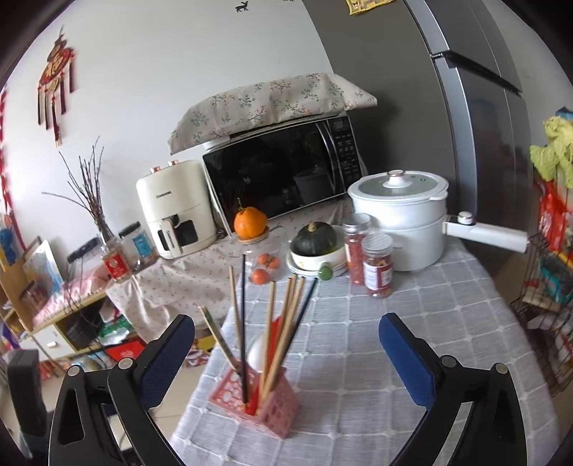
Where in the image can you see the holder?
[256,405]

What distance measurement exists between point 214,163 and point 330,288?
0.43m

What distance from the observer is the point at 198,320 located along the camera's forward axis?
675mm

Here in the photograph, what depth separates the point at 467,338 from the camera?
25.1 cm

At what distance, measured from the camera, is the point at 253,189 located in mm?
588

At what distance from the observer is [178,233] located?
2.030ft

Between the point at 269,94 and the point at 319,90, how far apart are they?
146mm

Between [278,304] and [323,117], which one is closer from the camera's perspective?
[278,304]

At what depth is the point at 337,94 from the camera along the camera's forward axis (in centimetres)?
50.0

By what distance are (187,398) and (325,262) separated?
68.7 centimetres

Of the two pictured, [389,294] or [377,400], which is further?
[389,294]

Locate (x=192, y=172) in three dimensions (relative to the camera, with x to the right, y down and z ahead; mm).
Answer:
(-296, -247, 610)

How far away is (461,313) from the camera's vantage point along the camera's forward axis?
0.29 m

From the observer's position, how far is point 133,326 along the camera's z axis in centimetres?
66.2

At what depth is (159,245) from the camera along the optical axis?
2.098 feet

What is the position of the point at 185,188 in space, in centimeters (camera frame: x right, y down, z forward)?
(-31.1, -19.4, 59.9)

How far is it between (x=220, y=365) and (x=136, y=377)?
0.36 meters

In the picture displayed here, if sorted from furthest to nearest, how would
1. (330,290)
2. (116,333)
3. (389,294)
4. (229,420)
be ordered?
(116,333), (330,290), (389,294), (229,420)
